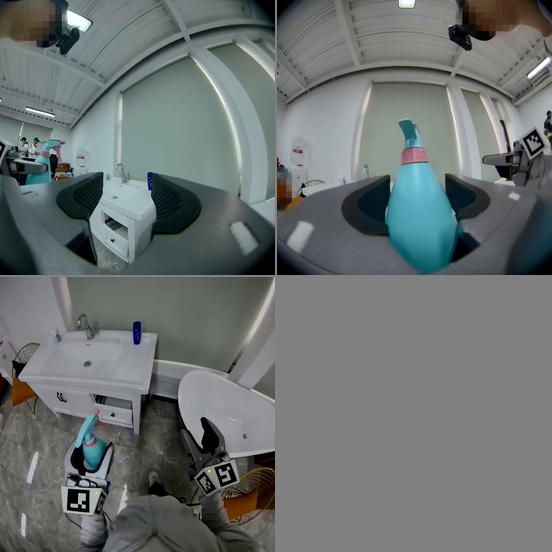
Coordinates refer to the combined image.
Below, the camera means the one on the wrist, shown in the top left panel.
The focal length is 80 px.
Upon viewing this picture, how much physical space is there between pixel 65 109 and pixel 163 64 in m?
3.29

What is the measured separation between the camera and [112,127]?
1.35m

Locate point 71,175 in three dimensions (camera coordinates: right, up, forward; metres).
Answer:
(-2.064, -1.238, 1.937)

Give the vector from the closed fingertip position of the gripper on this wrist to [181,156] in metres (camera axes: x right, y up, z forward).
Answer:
(0.491, -0.155, 0.702)

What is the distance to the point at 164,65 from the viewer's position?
1.08 metres

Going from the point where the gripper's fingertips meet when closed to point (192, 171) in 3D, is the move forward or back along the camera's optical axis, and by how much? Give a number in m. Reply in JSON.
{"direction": "forward", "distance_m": 0.613}

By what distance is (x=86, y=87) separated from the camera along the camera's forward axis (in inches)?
65.44

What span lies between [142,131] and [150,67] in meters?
1.13

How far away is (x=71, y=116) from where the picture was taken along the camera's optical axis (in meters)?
2.94

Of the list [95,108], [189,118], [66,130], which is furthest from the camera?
[66,130]

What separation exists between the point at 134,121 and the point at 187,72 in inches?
42.84

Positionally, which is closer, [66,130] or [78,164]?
[78,164]

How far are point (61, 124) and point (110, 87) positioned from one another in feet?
12.80

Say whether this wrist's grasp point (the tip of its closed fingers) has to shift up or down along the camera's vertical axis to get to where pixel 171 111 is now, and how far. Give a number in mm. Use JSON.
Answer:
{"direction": "up", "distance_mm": 365}

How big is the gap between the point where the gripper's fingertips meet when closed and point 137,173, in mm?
1068

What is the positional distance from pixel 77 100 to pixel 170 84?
8.692ft

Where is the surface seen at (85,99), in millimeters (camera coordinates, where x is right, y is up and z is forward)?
(-1605, 1204, 2089)

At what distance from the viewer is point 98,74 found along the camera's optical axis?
4.534 feet

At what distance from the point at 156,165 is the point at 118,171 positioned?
2.025ft

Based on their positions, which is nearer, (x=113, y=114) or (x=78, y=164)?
(x=113, y=114)

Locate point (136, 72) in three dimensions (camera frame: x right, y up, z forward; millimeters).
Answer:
(16, 1182, 1249)

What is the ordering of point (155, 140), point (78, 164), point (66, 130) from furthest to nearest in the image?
point (66, 130), point (78, 164), point (155, 140)

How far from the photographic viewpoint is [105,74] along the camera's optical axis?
1.44m

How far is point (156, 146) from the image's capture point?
39.29 inches

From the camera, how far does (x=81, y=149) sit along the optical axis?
1.70 metres

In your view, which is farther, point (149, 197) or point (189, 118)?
point (189, 118)

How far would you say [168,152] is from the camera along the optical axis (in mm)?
899
